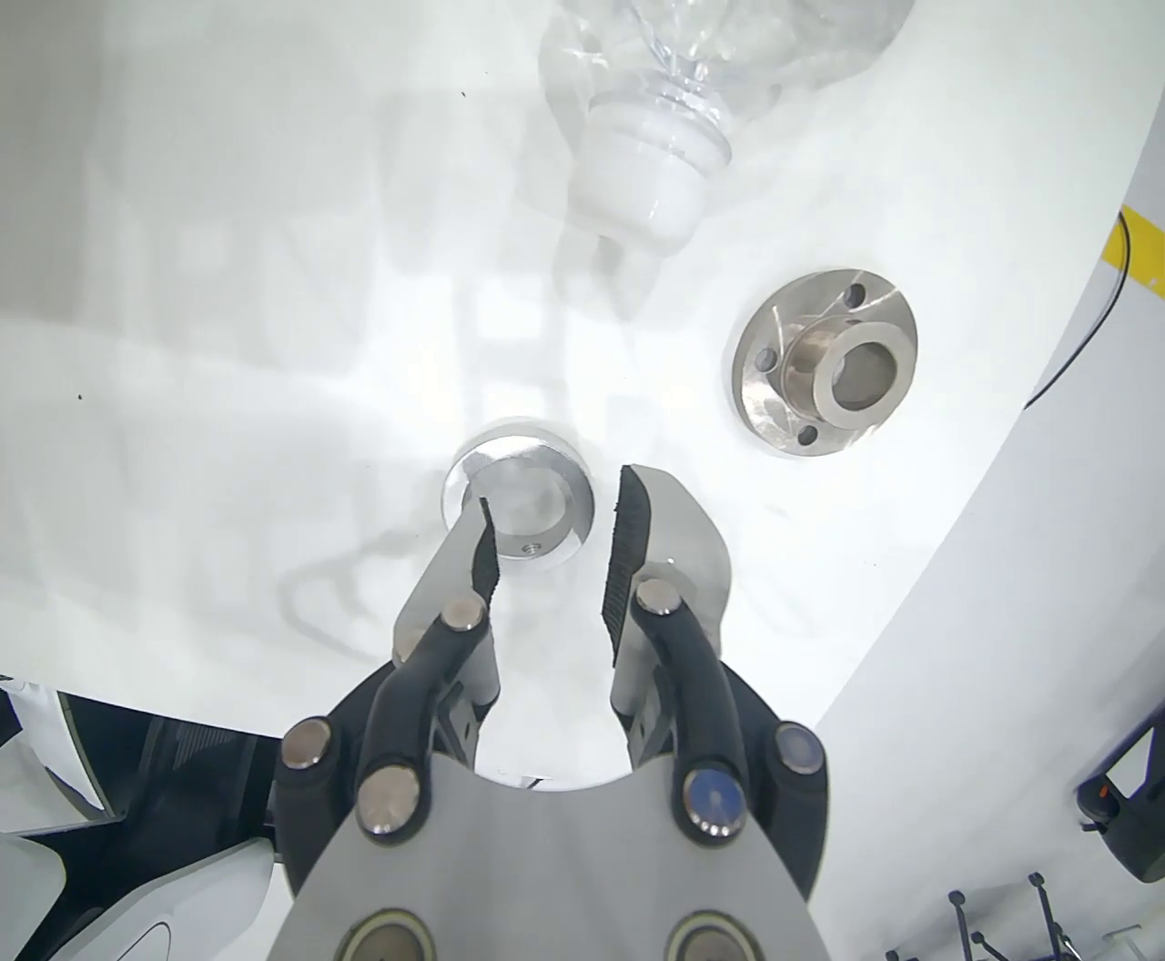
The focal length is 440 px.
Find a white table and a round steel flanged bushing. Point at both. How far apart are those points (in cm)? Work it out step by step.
White table: pixel (228, 273), depth ≈ 12.7 cm
Round steel flanged bushing: pixel (783, 383), depth ≈ 13.6 cm
Gap in the image plane ≈ 17.2 cm
Depth gap = 13.6 - 12.7 = 0.9 cm
Total distance = √(gap in the image plane² + depth gap²) = √(17.2² + 0.9²) = 17.2 cm
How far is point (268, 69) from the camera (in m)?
0.11
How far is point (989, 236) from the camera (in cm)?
12.9
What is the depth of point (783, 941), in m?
0.04
